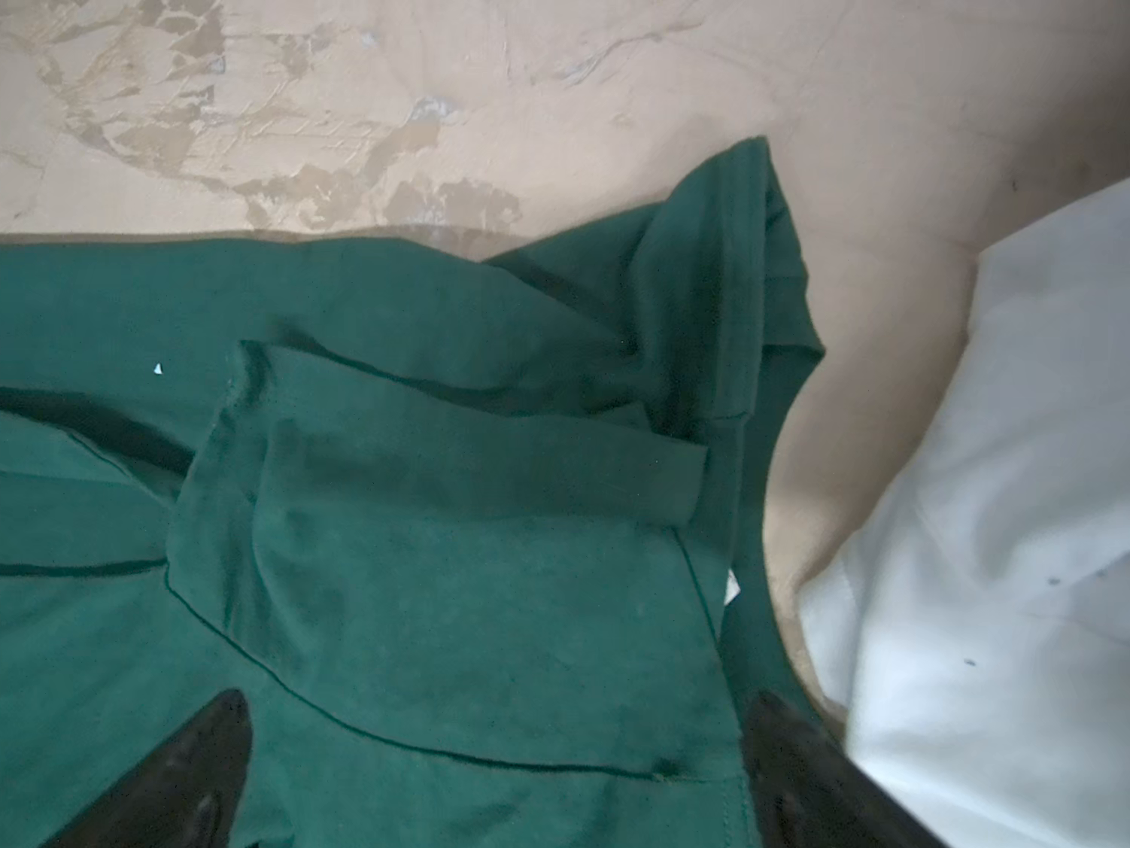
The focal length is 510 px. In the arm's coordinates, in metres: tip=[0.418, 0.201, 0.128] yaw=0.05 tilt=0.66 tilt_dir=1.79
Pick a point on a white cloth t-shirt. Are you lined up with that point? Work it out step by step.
White cloth t-shirt: at (1073, 509)
Going straight down, the gripper lands at: (523, 646)
Offset right in the image ~ 0.136 m
Offset up in the image ~ 0.040 m
Image right, in the arm's axes = (cos(yaw), sin(yaw)) = (cos(0.05), sin(0.05)) = (0.999, 0.050)
Image up, in the arm's axes = (-sin(yaw), cos(yaw)) = (-0.050, 0.999)
Move = offset right * image right + offset up * image up = 0.136 * (0.999, 0.050) + 0.040 * (-0.050, 0.999) = (0.134, 0.047) m
New position = tip + move = (0.418, 0.201) + (0.134, 0.047) = (0.552, 0.248) m
Length of the move = sqrt(0.134**2 + 0.047**2) = 0.142 m
Lined up (within 0.02 m)? 0.142 >= 0.02, so no
